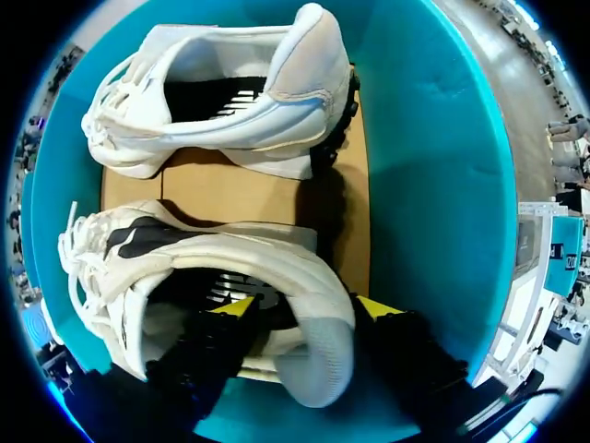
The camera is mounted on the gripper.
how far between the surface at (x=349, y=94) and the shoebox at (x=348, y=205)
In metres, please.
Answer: about 0.100 metres
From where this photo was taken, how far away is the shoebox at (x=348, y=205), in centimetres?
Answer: about 16.8 centimetres
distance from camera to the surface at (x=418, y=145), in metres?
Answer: about 0.085 metres
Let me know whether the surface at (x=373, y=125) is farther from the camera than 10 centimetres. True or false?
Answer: true
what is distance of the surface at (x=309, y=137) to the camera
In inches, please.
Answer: about 3.9 inches
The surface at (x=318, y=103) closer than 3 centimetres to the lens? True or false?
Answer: false
